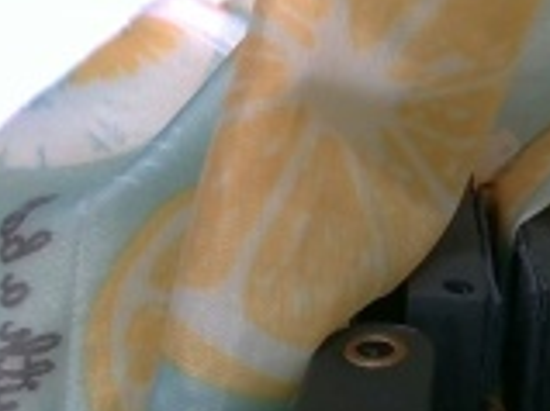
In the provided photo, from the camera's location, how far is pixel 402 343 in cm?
7.4

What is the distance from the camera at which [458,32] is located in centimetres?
7.2

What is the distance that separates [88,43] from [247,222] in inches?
4.08

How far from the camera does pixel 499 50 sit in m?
0.074

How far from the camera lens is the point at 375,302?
8.7cm

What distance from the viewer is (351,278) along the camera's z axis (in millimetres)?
79

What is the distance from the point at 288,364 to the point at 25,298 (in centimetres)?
3.5

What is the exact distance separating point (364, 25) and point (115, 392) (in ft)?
0.171

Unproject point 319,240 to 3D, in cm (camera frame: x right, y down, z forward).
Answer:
(0.5, 0.4, 7.7)

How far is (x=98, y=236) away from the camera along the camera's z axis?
0.313ft

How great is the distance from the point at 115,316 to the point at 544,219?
2.12 inches

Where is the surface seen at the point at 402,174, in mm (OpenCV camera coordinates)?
(14, -3, 79)

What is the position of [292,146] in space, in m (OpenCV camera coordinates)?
(0.002, -0.006, 0.075)

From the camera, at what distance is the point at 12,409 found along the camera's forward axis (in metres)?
0.095

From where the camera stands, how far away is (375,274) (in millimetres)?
81

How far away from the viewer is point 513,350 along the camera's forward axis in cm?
8.3

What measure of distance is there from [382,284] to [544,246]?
0.020 meters
